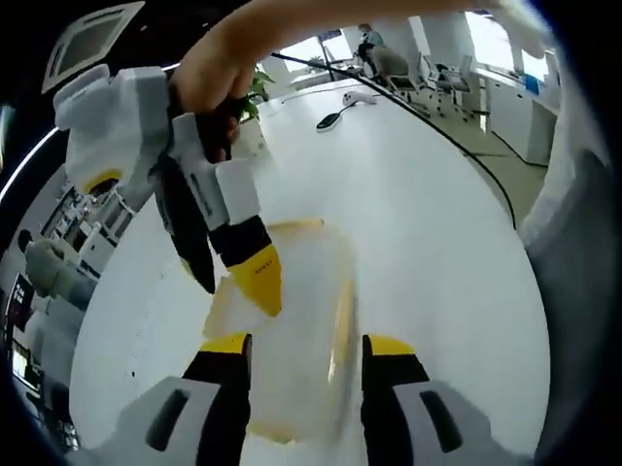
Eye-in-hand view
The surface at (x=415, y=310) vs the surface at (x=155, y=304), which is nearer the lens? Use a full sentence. Comparing the surface at (x=415, y=310) with the surface at (x=155, y=304), the nearer to the camera is the surface at (x=415, y=310).
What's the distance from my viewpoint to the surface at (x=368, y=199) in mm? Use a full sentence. In camera coordinates, the surface at (x=368, y=199) has a depth of 289 mm.
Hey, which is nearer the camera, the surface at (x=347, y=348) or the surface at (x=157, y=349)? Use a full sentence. Measured from the camera, the closer of the surface at (x=347, y=348) and the surface at (x=157, y=349) is the surface at (x=347, y=348).
